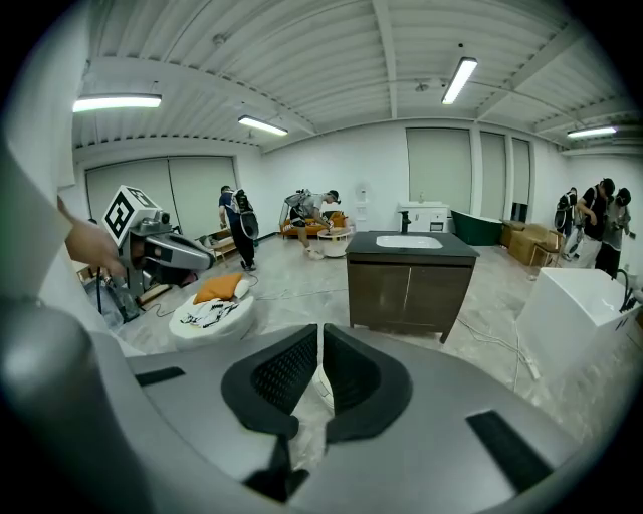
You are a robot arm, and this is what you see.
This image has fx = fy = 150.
<question>From the camera's point of view, is the spot at <334, 153> or the spot at <422, 259> farther away?</question>
<answer>The spot at <334, 153></answer>
<question>closer to camera: the spot at <306, 139> or the spot at <193, 190>?</question>
<answer>The spot at <193, 190></answer>
<question>Of the two, the spot at <307, 282> and the spot at <239, 171>, which is closest to the camera?</question>
<answer>The spot at <307, 282></answer>
<question>What's the distance to the spot at <399, 172> from the camera position (m)? Roughly is fine.</question>
<answer>3.0 m</answer>
